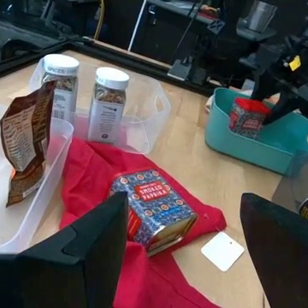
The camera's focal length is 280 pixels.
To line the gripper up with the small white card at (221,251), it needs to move 70 millimeters right.
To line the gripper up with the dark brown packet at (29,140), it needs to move 135 millimeters left.
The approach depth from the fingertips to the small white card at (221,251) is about 167 millimeters.
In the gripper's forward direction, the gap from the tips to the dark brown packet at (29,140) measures 171 millimeters.
